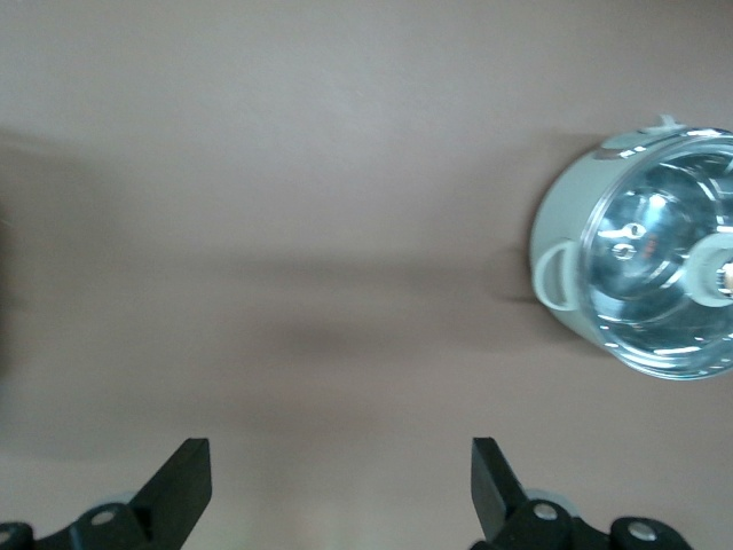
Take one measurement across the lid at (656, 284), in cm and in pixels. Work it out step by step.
True size ≈ 22.2 cm
Edges: (656, 154), (656, 375)
Apparent size = 375 - 154 = 221 px
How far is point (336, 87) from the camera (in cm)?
50.2
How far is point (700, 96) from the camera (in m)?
0.521
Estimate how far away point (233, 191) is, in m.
0.523
